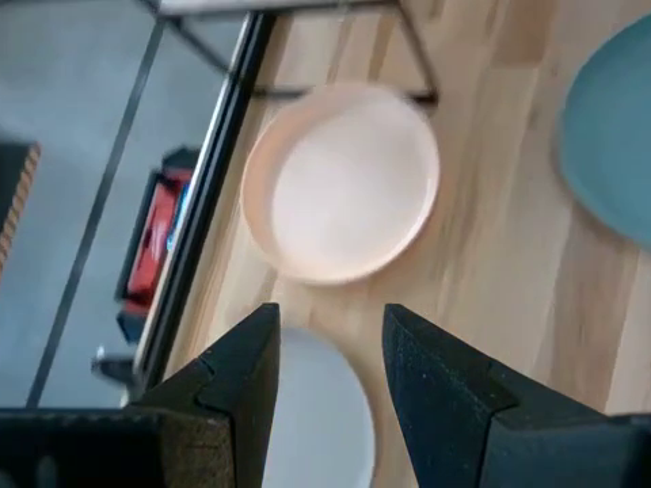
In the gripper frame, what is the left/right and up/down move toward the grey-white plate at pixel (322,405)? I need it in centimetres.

1.0 cm right; 19.4 cm down

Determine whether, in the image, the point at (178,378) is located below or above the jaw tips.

below

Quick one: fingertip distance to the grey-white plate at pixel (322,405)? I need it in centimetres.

roughly 28.1 cm

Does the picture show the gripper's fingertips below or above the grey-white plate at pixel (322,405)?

above

